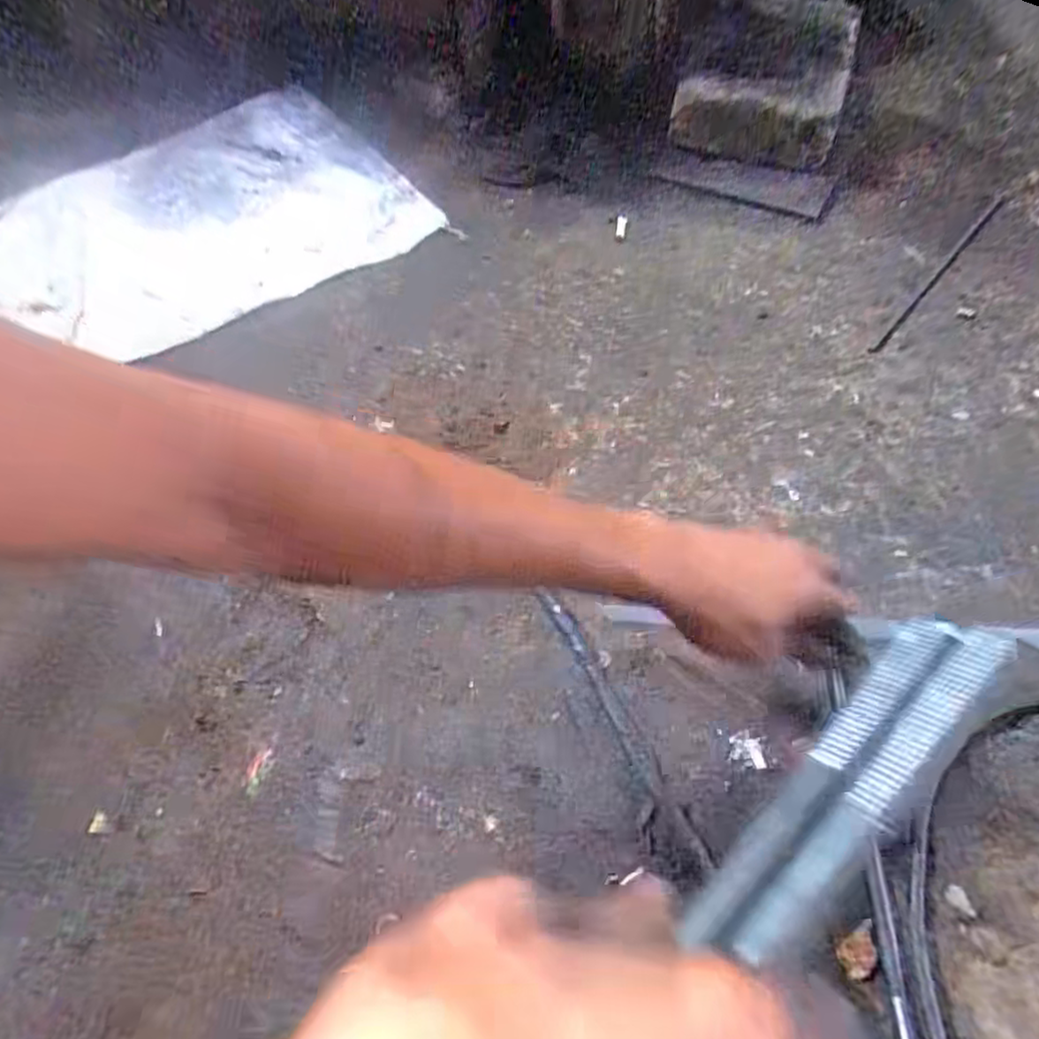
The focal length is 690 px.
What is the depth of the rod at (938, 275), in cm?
79.0
